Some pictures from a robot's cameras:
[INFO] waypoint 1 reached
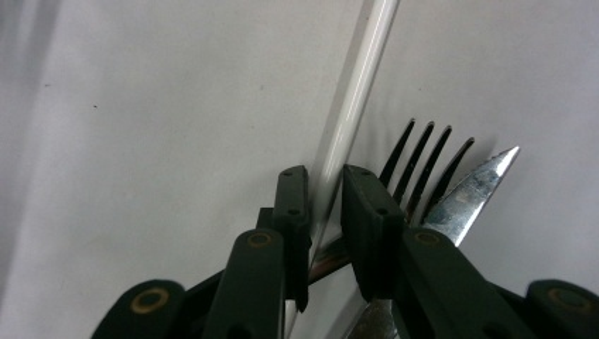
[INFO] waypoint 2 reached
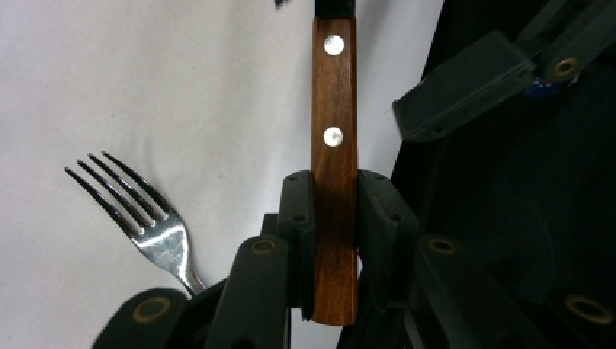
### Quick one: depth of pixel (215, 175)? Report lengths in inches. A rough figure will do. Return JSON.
{"estimate_in": 6}

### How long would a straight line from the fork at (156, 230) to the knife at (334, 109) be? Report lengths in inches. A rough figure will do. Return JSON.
{"estimate_in": 5}

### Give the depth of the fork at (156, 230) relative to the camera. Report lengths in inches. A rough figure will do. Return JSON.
{"estimate_in": 6}

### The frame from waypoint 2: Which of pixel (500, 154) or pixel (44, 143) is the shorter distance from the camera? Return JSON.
{"estimate": "pixel (44, 143)"}

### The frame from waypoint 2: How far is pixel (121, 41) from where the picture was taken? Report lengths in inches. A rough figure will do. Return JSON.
{"estimate_in": 6}

